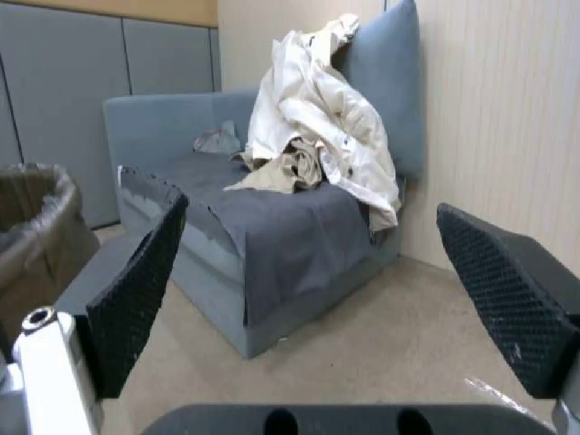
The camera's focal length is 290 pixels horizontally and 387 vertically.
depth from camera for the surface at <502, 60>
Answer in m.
0.851 m

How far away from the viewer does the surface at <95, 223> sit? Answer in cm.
165.7 cm

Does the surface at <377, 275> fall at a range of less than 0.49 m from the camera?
nope

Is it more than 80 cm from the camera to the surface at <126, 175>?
yep

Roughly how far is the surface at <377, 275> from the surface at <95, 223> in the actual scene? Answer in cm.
154.4 cm

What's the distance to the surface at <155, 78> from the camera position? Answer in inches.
67.4 in

